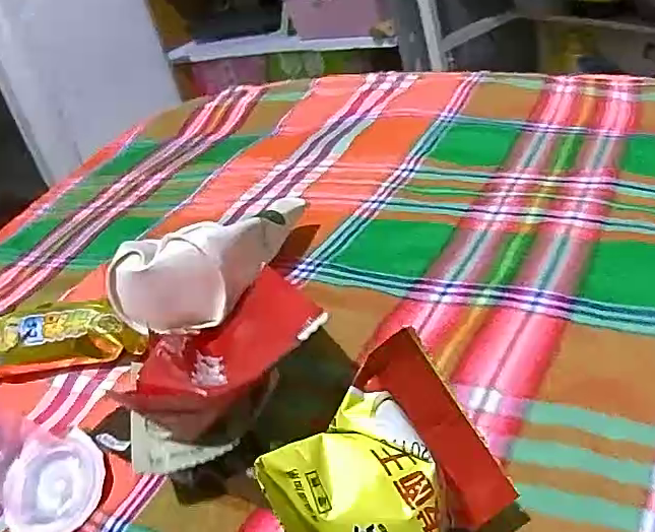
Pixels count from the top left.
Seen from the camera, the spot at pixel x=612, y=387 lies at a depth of 0.180 m.
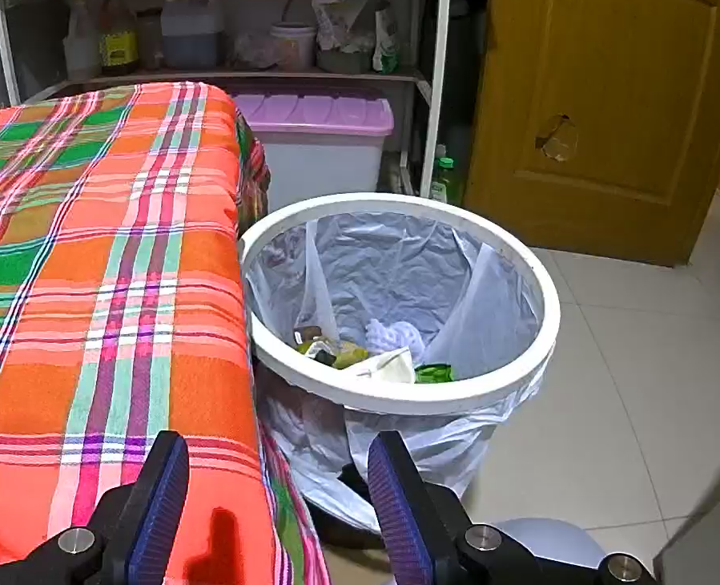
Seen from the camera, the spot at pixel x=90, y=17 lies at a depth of 1.064 m.
